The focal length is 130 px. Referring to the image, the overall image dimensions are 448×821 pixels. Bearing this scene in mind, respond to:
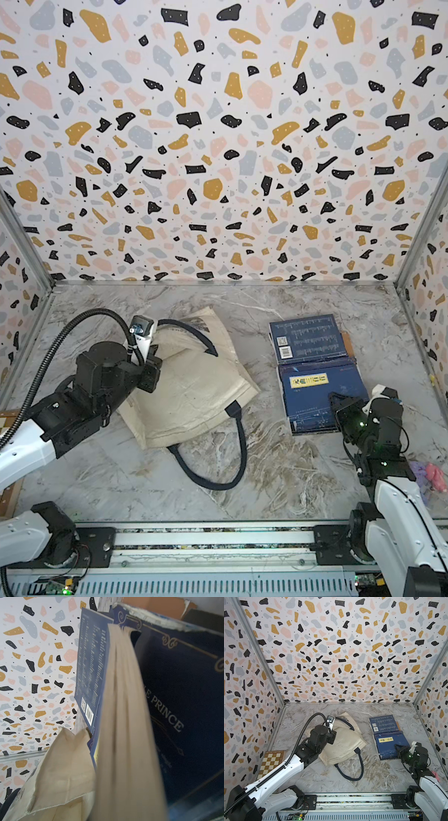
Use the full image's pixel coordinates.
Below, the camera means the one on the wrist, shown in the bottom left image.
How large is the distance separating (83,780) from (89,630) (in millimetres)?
274

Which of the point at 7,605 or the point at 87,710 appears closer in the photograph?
the point at 87,710

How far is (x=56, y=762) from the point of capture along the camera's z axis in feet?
1.076

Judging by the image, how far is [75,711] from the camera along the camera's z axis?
2.504 ft

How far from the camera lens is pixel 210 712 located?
0.061 metres

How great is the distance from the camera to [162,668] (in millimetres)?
83

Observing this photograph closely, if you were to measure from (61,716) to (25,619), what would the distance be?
46.4cm

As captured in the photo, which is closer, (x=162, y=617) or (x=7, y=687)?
(x=162, y=617)

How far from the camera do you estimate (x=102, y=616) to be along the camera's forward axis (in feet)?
0.547

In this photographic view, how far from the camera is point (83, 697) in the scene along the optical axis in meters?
0.275

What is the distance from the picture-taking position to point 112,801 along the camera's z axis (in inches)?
2.44

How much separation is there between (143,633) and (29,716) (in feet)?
2.453

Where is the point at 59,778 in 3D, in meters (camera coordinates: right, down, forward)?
(-0.116, 0.145, 0.285)

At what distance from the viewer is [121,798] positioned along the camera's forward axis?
61 millimetres

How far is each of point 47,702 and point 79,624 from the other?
1.257 ft

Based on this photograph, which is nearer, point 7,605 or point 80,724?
point 7,605

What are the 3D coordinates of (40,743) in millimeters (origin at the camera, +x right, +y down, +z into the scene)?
(-478, 215, 862)

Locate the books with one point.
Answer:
[124, 713]
